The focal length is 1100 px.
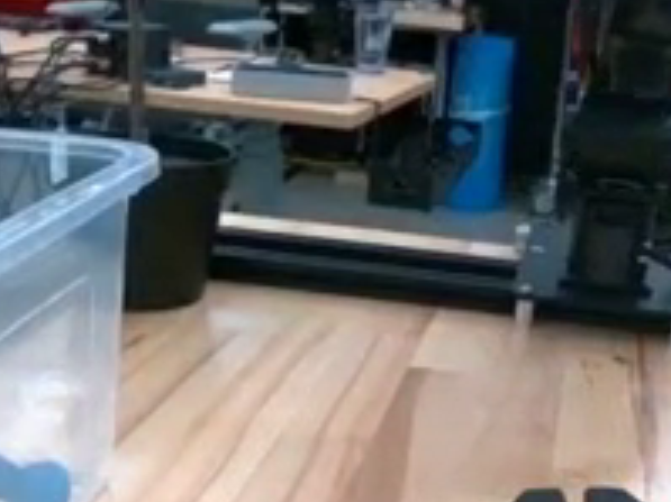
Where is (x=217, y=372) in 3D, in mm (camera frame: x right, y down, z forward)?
(-66, 71, 639)

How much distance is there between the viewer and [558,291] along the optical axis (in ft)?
2.422

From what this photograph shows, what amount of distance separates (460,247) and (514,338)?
16.1cm

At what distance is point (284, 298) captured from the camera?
774mm

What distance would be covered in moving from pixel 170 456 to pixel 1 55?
196.8 cm

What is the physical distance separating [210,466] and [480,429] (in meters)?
0.144

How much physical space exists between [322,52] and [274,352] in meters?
2.168

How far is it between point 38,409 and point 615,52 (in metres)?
0.387

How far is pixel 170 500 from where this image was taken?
490 millimetres

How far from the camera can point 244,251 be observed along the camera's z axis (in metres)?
0.825

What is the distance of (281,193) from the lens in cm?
269.6

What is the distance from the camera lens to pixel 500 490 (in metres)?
0.509

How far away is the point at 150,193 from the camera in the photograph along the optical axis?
2.296ft

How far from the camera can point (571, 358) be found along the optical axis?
0.678 m

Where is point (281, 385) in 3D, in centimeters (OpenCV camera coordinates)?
(-2.9, 7.7, 62.1)

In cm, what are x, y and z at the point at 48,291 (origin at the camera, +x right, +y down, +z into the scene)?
(-10.0, 1.5, 40.3)

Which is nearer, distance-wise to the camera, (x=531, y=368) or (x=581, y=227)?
(x=531, y=368)

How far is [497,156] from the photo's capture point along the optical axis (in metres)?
4.576

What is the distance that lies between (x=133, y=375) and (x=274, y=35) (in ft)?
9.141
